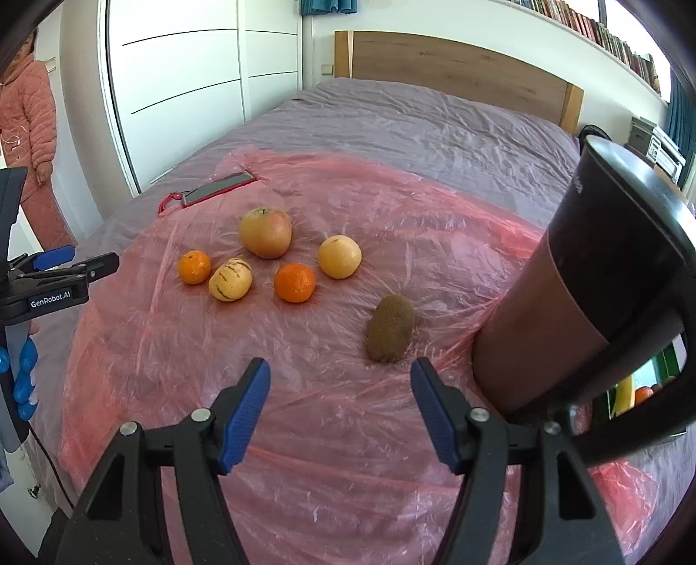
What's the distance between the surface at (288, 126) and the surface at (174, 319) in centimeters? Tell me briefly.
Roughly 75.5 cm.
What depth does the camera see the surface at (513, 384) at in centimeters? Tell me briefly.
Roughly 18.6 cm.
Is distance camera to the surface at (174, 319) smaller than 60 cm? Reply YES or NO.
YES.
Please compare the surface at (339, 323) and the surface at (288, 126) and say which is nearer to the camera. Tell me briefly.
The surface at (339, 323) is in front.
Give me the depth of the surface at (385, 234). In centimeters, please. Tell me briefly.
Around 34.6 cm.
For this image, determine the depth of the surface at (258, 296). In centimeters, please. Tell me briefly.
About 29.9 cm.
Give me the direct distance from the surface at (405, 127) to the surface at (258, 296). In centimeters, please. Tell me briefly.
roughly 79.0 cm
